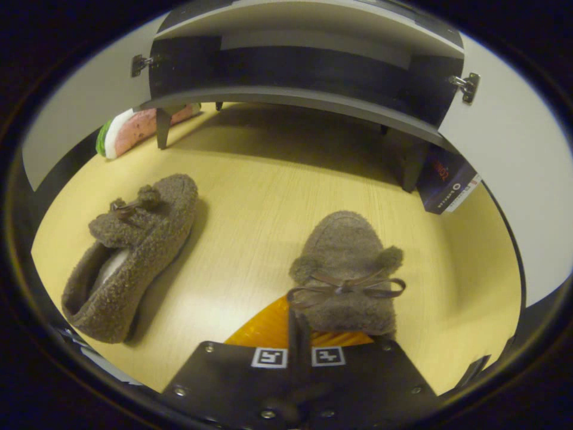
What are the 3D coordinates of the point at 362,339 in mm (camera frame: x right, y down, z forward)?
(40, 77, 79)

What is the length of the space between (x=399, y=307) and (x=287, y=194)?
0.208 meters

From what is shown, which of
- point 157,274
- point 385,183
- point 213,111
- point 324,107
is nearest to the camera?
point 157,274

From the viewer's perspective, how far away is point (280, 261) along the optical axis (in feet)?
0.629

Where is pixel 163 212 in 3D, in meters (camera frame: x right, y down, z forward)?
(-0.112, -0.003, 0.151)

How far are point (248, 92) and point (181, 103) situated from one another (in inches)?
4.40

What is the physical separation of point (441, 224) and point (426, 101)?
0.865 feet

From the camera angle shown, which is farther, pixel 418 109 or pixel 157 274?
pixel 418 109

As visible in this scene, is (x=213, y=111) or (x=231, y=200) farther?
(x=213, y=111)

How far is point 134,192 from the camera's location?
235mm

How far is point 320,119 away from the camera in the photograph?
1.489 ft

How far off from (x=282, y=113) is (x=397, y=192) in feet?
1.248

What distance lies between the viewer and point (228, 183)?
0.853ft

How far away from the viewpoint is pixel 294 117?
1.440 ft

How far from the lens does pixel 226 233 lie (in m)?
0.208

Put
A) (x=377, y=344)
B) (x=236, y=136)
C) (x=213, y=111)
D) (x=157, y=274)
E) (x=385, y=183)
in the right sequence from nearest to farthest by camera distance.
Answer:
1. (x=377, y=344)
2. (x=157, y=274)
3. (x=385, y=183)
4. (x=236, y=136)
5. (x=213, y=111)

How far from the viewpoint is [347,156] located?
0.334 meters

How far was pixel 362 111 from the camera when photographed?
18.9cm

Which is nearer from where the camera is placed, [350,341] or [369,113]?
[350,341]

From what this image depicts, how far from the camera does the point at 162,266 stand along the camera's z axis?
5.98 inches

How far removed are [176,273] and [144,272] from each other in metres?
0.046

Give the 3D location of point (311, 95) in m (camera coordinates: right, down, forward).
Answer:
(0.030, -0.177, 0.205)

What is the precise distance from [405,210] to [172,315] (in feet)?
1.108
